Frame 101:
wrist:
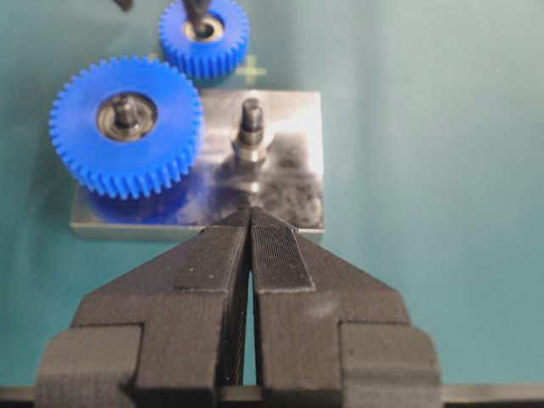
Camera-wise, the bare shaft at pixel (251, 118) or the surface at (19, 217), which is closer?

bare shaft at pixel (251, 118)

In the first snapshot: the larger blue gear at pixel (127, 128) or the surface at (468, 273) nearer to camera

larger blue gear at pixel (127, 128)

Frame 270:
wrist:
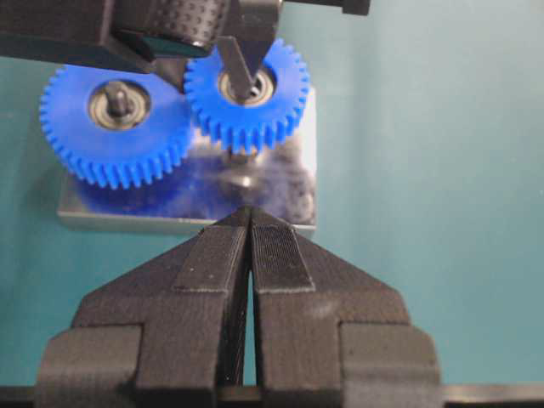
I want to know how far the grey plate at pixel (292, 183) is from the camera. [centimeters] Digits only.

31.8

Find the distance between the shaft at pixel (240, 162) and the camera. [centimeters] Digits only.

31.7

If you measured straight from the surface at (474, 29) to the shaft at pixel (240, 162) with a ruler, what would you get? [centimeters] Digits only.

23.0

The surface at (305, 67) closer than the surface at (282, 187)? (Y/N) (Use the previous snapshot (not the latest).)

N

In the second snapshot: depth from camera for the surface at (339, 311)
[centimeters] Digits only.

8.3

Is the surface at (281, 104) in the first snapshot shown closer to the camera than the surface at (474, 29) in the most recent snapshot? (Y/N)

Y

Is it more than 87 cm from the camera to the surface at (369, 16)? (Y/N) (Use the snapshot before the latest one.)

N

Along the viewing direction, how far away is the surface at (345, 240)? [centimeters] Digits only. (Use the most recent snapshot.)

33.2

